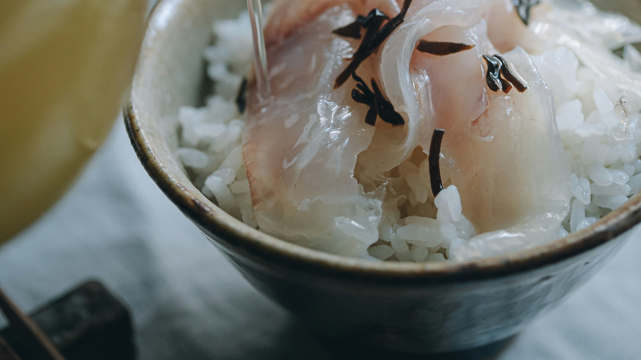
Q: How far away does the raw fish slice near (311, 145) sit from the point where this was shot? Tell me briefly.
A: Approximately 20.5 cm.
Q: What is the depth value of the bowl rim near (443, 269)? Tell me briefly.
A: The depth is 17.5 cm.
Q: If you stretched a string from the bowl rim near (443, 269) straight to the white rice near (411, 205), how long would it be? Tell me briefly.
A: It's about 3.6 cm.
